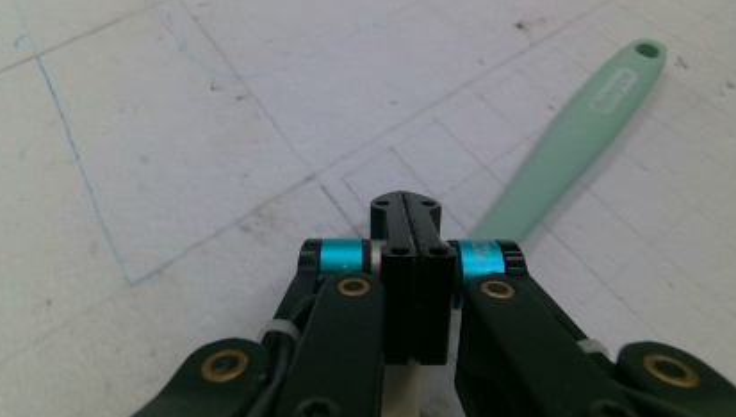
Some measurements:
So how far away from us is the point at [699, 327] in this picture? I'd say 9.9 centimeters.
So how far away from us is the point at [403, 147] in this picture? I'd say 13.1 centimeters.
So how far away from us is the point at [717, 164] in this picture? I'd say 12.1 centimeters.
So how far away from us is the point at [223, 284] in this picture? I'd say 11.2 centimeters.
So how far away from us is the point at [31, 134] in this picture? I'd say 14.4 centimeters.
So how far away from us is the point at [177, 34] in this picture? I'd say 16.7 centimeters.
